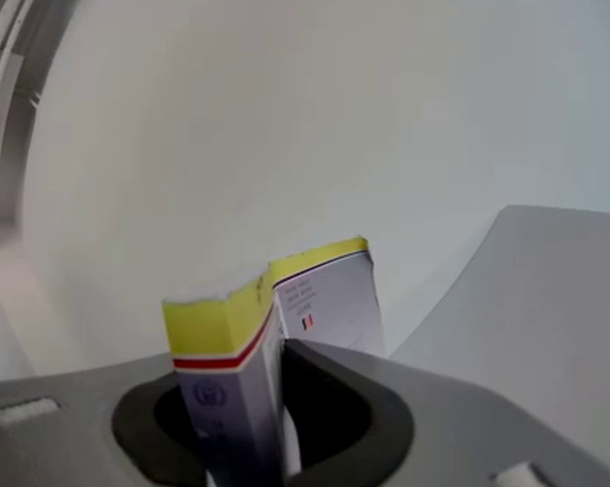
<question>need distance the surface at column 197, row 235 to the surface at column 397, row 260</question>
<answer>379 mm</answer>
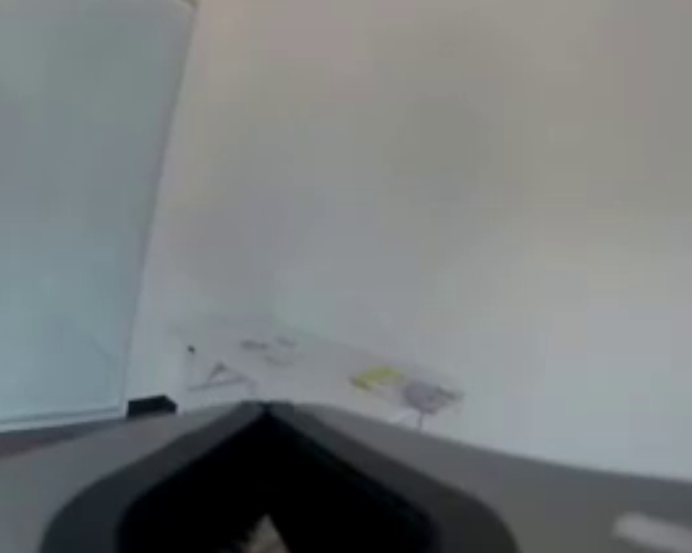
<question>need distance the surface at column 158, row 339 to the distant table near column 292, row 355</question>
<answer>1079 mm</answer>
